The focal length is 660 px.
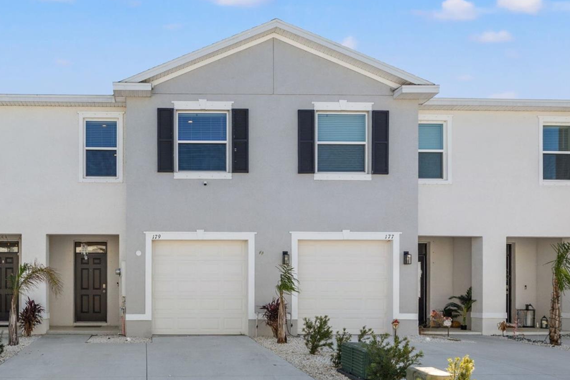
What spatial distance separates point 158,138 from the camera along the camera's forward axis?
14.5m

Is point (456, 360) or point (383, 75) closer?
point (456, 360)

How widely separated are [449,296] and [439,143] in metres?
4.28

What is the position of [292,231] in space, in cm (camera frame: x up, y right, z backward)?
(-95, 17, -1481)

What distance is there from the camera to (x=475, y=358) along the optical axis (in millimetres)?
12015

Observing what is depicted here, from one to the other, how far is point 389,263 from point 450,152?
3.17 m

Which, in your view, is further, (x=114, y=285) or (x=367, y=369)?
(x=114, y=285)

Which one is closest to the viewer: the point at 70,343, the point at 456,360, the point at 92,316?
the point at 456,360

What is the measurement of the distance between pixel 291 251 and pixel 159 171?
3448mm

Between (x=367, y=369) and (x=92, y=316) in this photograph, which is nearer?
(x=367, y=369)

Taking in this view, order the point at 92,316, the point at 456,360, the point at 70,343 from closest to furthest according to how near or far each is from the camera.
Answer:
the point at 456,360
the point at 70,343
the point at 92,316

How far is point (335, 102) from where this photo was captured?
14841mm

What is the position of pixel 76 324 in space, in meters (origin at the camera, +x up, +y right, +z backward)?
(-3.39, -5.25, -16.61)

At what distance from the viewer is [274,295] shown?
14.7 m

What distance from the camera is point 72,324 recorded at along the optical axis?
16.6m

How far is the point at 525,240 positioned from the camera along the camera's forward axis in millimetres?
17448

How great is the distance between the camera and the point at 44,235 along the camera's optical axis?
50.4 ft

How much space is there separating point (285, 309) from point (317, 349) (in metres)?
2.40

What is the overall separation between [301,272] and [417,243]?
2894 mm

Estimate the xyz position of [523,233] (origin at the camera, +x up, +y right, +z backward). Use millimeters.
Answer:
(-1074, 5847, -16075)

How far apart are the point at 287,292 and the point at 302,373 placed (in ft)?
14.0

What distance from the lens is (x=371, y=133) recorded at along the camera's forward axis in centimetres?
1482

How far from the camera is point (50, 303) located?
1641cm
